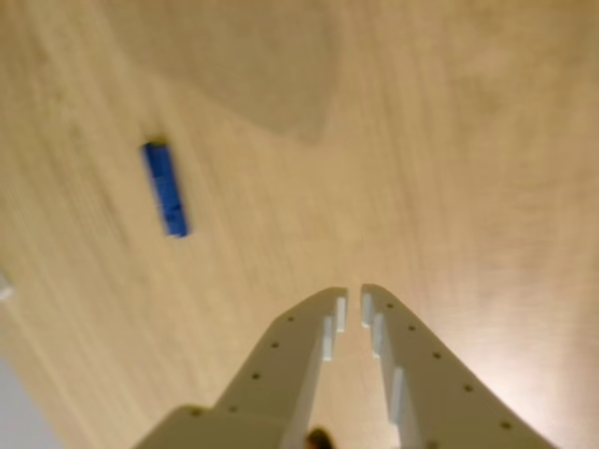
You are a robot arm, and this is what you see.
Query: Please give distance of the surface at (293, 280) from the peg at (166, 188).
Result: That's roughly 7.6 cm.
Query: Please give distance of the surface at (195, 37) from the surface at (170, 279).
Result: That's roughly 13.4 cm.
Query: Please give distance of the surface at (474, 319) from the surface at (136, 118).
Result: That's roughly 19.3 cm.
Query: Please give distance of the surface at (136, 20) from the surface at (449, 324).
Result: That's roughly 21.0 cm.
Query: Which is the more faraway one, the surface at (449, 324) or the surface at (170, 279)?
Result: It's the surface at (170, 279).
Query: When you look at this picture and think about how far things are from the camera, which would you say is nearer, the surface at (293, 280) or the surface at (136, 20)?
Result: The surface at (136, 20) is the nearer one.
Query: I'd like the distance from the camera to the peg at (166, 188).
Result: It's roughly 19.8 cm from the lens.
